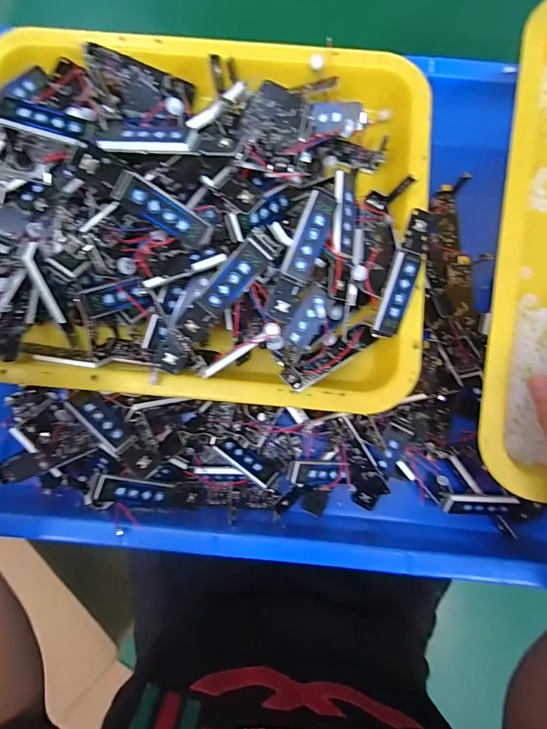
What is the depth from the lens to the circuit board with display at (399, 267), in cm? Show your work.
Opposite edges: (424, 211), (382, 337)
Physical size across the view ~ 8.3 cm
Apparent size = sqrt((424 - 382)**2 + (337 - 211)**2) = 133 px
Focal length ~ 400 px
Distance from the camera = focal length * physical size / apparent size = 400 * 8.3 / 133 = 25.0 cm
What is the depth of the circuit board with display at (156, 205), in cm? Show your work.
Opposite edges: (115, 183), (209, 241)
Physical size across the view ~ 6.1 cm
Apparent size = sqrt((209 - 115)**2 + (241 - 183)**2) = 110 px
Distance from the camera = focal length * physical size / apparent size = 400 * 6.1 / 110 = 22.2 cm
